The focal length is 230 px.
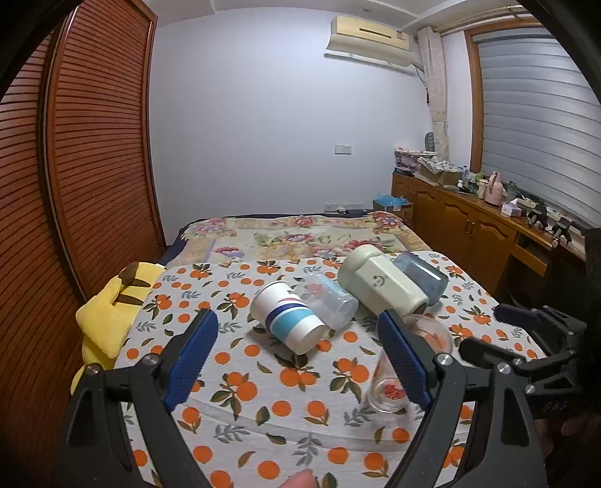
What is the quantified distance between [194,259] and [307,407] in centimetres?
85.4

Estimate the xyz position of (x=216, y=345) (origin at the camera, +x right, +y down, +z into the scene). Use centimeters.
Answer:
(-11.1, 13.0, 27.9)

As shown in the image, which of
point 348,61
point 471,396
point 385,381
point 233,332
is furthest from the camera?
point 348,61

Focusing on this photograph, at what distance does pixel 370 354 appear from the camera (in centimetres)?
27.2

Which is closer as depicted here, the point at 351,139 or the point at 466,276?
the point at 466,276

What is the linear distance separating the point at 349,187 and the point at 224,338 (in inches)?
86.25

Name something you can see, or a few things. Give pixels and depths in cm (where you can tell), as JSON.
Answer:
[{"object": "blue-grey cup", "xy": [425, 276], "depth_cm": 34.4}, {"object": "cream tumbler", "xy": [379, 285], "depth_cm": 30.5}, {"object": "yellow plush", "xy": [113, 308], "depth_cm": 39.7}, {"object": "clear plastic cup", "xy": [331, 300]}]

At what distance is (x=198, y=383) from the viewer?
0.221m

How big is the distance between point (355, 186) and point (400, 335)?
7.678 feet

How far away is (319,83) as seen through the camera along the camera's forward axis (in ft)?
5.657

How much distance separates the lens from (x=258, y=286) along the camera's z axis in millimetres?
405

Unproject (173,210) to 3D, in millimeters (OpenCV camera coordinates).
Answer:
(-1242, -390, 2028)

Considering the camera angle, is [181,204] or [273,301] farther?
[181,204]

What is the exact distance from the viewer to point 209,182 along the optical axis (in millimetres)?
1984

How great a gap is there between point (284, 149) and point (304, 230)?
1061mm

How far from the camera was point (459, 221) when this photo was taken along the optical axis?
1380 millimetres

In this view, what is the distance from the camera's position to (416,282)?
0.351m

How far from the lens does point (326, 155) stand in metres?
2.070
